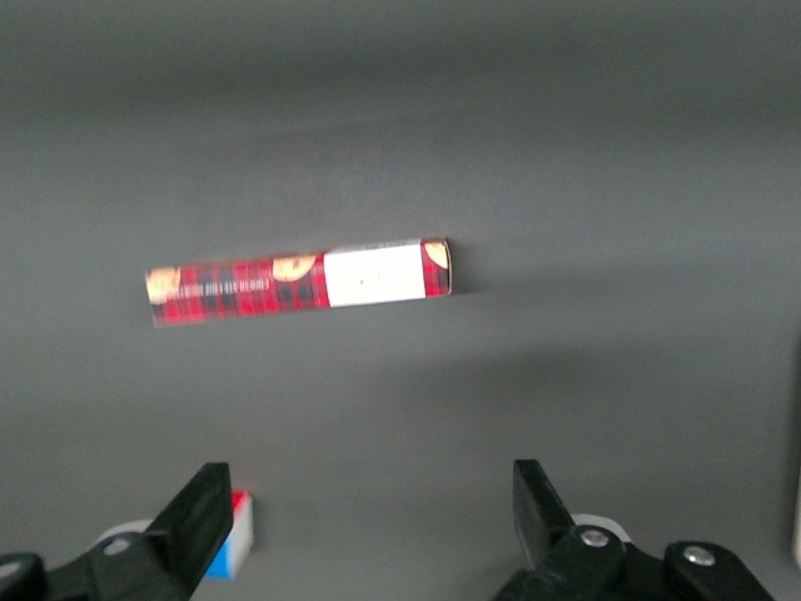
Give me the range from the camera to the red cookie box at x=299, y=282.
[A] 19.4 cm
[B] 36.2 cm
B
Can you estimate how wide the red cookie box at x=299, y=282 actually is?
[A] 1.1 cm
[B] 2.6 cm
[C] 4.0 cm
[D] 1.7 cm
C
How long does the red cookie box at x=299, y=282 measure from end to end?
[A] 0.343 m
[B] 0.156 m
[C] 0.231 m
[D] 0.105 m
C
